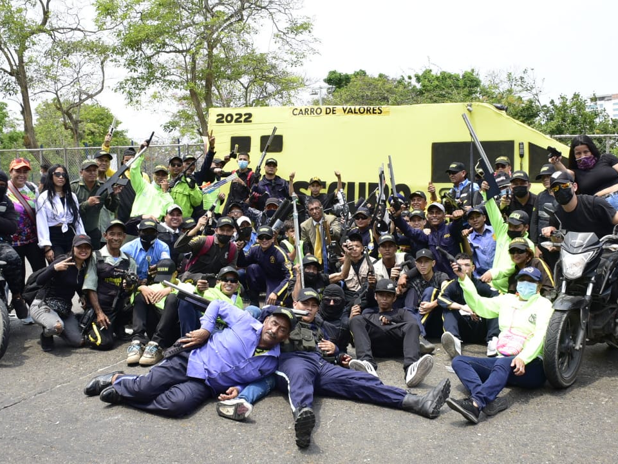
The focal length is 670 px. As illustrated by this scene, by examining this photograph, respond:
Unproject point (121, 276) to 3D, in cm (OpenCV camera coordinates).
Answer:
(-191, 45, 696)

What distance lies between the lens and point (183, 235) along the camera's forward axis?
7.83 meters

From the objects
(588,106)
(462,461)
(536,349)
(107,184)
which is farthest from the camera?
(588,106)

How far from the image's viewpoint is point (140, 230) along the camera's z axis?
7349 mm

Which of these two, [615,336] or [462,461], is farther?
[615,336]

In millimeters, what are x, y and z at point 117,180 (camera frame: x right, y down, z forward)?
(-2399, -643, 8553)

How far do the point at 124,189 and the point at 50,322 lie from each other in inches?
120

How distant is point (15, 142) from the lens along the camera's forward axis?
1441 inches

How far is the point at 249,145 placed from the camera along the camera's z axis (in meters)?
11.6

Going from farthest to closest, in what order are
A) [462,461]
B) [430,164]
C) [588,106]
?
[588,106] → [430,164] → [462,461]

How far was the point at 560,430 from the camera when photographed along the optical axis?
14.6 ft

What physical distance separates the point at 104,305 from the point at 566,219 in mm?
4582

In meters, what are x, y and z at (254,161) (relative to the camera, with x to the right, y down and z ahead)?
(-0.92, -1.20, 11.50)

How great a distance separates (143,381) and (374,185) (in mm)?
6585

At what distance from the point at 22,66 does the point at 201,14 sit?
746cm

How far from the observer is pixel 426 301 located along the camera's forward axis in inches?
262

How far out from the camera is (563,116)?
18858mm

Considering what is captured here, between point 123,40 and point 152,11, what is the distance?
1.45 metres

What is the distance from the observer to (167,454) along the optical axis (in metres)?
4.24

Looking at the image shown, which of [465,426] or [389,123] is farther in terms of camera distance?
[389,123]

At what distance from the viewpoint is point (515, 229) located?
701cm

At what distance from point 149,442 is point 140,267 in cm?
312

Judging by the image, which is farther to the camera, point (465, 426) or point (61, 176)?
point (61, 176)
